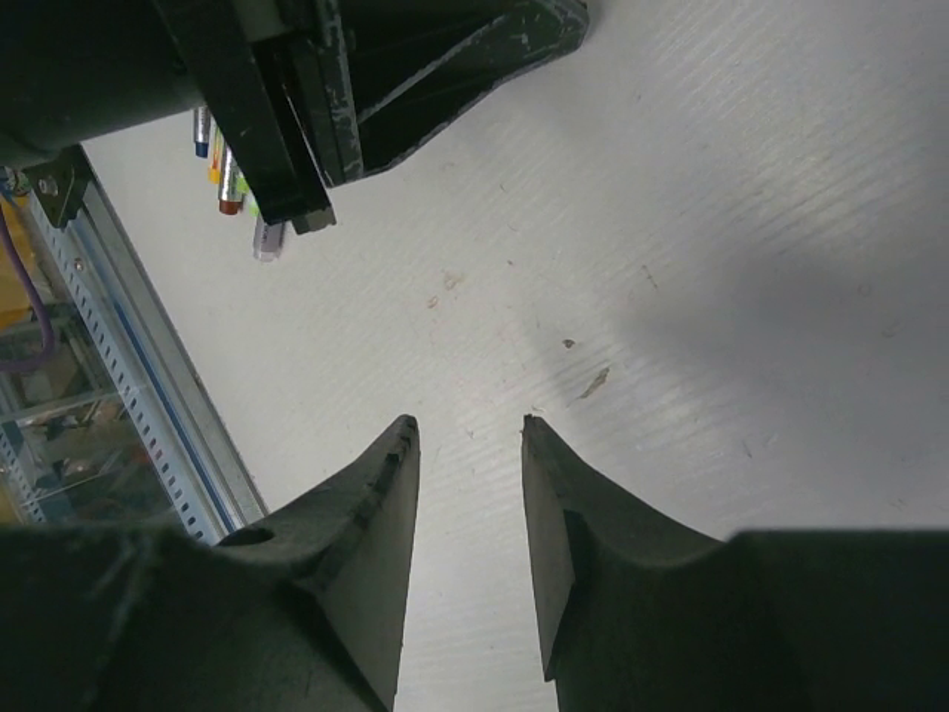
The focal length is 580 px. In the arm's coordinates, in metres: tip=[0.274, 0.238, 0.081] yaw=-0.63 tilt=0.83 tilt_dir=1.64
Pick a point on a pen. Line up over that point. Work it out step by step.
Pen: at (199, 134)
Where the gripper would land: (578, 370)
Gap right in the image ~ -0.200 m
Gap up in the image ~ 0.087 m
Image right, in the arm's axes = (cos(yaw), sin(yaw)) = (cos(-0.63), sin(-0.63)) = (0.808, -0.589)
Image up, in the arm's axes = (-sin(yaw), cos(yaw)) = (0.589, 0.808)
Move = gap right * image right + gap up * image up = -0.200 * (0.808, -0.589) + 0.087 * (0.589, 0.808) = (-0.110, 0.188) m
Target = tip + move = (0.274, 0.238) + (-0.110, 0.188) = (0.164, 0.426) m
Length of the move = sqrt((-0.110)**2 + 0.188**2) = 0.218 m
Lined up before the move (within 0.02 m)? 0.218 >= 0.02, so no
